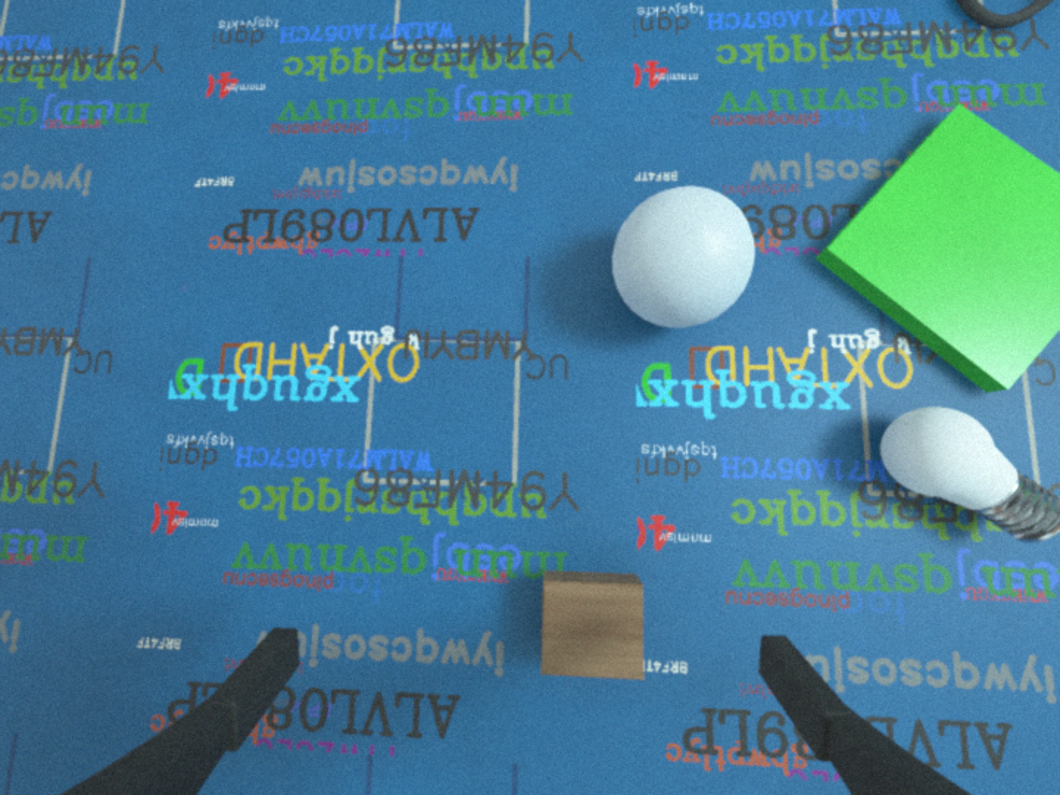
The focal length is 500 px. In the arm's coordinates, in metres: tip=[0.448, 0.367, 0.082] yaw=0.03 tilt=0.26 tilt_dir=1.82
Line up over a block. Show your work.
Block: at (592, 624)
Going straight down, the gripper lands at: (539, 589)
Gap right in the image: about 0.017 m
Gap up in the image: about -0.006 m
Image right, in the arm's axes = (cos(yaw), sin(yaw)) = (cos(0.03), sin(0.03)) = (1.000, 0.030)
Image up, in the arm's axes = (-sin(yaw), cos(yaw)) = (-0.030, 1.000)
Move = gap right * image right + gap up * image up = 0.017 * (1.000, 0.030) + (-0.006) * (-0.030, 1.000) = (0.017, -0.005) m
New position = tip + move = (0.448, 0.367) + (0.017, -0.005) = (0.465, 0.362) m
Distance to move = sqrt(0.017^2 + (-0.005)^2) = 0.018 m
Lined up already (within 0.02 m)? 0.018 < 0.02, so yes
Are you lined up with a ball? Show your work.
Ball: at (683, 256)
Going straight down, the gripper lands at: (539, 589)
Gap right in the image: about 0.041 m
Gap up in the image: about 0.099 m
Image right, in the arm's axes = (cos(yaw), sin(yaw)) = (cos(0.03), sin(0.03)) = (1.000, 0.030)
Image up, in the arm's axes = (-sin(yaw), cos(yaw)) = (-0.030, 1.000)
Move = gap right * image right + gap up * image up = 0.041 * (1.000, 0.030) + 0.099 * (-0.030, 1.000) = (0.038, 0.100) m
New position = tip + move = (0.448, 0.367) + (0.038, 0.100) = (0.486, 0.467) m
Distance to move = sqrt(0.038^2 + 0.100^2) = 0.107 m
Lined up (within 0.02 m)? 0.107 >= 0.02, so no
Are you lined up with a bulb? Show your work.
Bulb: at (967, 471)
Going straight down, the gripper lands at: (539, 589)
Gap right in the image: about 0.121 m
Gap up in the image: about 0.040 m
Image right, in the arm's axes = (cos(yaw), sin(yaw)) = (cos(0.03), sin(0.03)) = (1.000, 0.030)
Image up, in the arm's axes = (-sin(yaw), cos(yaw)) = (-0.030, 1.000)
Move = gap right * image right + gap up * image up = 0.121 * (1.000, 0.030) + 0.040 * (-0.030, 1.000) = (0.120, 0.044) m
New position = tip + move = (0.448, 0.367) + (0.120, 0.044) = (0.568, 0.411) m
Distance to move = sqrt(0.120^2 + 0.044^2) = 0.128 m
Lined up (within 0.02 m)? 0.128 >= 0.02, so no
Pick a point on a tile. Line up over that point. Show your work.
Tile: at (962, 249)
Going straight down, the gripper lands at: (539, 589)
Gap right in the image: about 0.142 m
Gap up in the image: about 0.115 m
Image right, in the arm's axes = (cos(yaw), sin(yaw)) = (cos(0.03), sin(0.03)) = (1.000, 0.030)
Image up, in the arm's axes = (-sin(yaw), cos(yaw)) = (-0.030, 1.000)
Move = gap right * image right + gap up * image up = 0.142 * (1.000, 0.030) + 0.115 * (-0.030, 1.000) = (0.139, 0.119) m
New position = tip + move = (0.448, 0.367) + (0.139, 0.119) = (0.587, 0.486) m
Distance to move = sqrt(0.139^2 + 0.119^2) = 0.183 m
Lined up already (within 0.02 m)? 0.183 >= 0.02, so no
